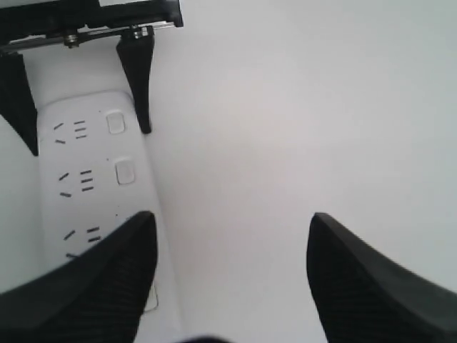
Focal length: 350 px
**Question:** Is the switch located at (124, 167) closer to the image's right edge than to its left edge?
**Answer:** No.

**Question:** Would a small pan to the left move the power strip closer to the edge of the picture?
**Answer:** No.

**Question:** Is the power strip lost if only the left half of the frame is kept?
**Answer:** No.

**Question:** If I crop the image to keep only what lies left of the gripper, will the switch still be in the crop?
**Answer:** Yes.

